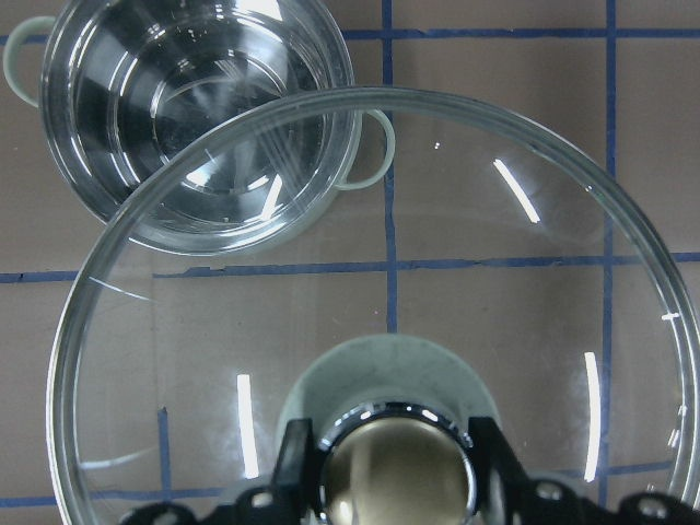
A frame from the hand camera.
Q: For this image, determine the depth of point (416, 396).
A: 5.6 in
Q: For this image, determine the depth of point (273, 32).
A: 17.7 in
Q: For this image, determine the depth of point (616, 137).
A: 21.2 in
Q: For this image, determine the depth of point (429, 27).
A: 20.5 in
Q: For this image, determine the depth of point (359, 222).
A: 20.9 in
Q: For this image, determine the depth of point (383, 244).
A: 21.0 in
